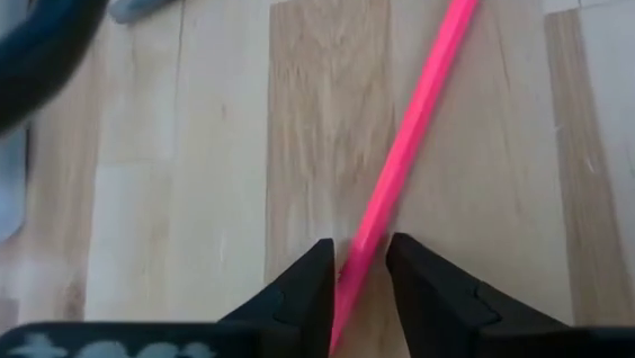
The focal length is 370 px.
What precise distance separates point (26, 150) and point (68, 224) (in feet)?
0.122

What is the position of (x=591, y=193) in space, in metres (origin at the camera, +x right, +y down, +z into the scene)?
(0.051, 0.003, 0.065)

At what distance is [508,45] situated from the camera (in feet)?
0.242

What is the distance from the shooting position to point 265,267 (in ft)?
0.307

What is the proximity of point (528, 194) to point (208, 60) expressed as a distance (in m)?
0.092

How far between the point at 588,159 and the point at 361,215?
4.6 cm

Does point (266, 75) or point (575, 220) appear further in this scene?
point (266, 75)

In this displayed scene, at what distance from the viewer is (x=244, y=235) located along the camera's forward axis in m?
0.097

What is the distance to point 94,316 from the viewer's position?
124 millimetres

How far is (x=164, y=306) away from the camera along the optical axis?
112 mm

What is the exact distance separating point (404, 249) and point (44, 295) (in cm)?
13.3

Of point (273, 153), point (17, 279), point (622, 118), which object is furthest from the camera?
point (17, 279)

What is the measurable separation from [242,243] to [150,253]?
0.038 meters

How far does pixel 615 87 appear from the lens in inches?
2.64

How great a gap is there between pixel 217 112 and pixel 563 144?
0.279 feet

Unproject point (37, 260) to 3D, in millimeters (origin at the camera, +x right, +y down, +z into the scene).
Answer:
(-103, 30, 137)

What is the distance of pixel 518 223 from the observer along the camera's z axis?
0.070 m

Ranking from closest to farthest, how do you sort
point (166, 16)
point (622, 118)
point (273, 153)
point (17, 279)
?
point (622, 118) → point (273, 153) → point (166, 16) → point (17, 279)

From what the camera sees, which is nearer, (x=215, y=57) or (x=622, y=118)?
(x=622, y=118)

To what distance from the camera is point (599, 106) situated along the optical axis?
67 millimetres

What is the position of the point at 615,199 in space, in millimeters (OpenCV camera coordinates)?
(56, 4, 65)

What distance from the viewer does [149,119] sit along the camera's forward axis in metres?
0.118

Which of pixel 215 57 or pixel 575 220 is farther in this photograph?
pixel 215 57
